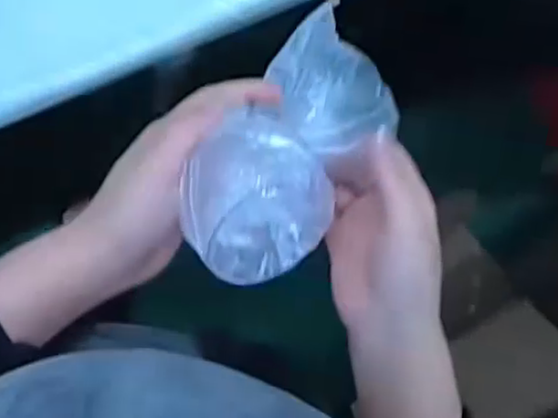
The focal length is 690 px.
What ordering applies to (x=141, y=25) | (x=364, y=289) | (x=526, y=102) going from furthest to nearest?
(x=526, y=102), (x=141, y=25), (x=364, y=289)

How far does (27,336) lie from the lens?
32.7cm

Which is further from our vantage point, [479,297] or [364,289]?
[479,297]

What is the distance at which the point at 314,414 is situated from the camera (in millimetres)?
305

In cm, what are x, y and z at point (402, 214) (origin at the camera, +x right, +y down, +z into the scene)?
(6.3, 0.3, 35.6)

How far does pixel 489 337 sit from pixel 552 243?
18.7cm

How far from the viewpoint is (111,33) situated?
53.3 cm

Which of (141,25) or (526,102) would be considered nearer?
(141,25)

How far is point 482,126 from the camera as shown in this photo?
45.89 inches

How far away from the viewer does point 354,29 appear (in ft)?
3.92

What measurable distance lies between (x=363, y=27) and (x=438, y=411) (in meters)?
0.93

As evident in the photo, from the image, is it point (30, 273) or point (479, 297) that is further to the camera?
point (479, 297)

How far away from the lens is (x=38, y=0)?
20.27 inches

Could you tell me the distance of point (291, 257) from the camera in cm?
33.7

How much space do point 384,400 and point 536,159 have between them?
844 mm

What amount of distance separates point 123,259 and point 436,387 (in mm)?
179

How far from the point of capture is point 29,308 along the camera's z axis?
322mm

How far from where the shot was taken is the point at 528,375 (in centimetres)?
111.2

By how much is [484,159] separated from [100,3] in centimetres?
80.6

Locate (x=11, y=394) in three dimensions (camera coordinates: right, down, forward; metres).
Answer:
(-0.090, 0.063, 0.226)

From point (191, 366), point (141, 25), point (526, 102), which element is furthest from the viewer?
point (526, 102)

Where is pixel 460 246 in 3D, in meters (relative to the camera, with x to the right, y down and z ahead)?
(0.357, 0.076, 1.368)

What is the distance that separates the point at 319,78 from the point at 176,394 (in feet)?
0.57
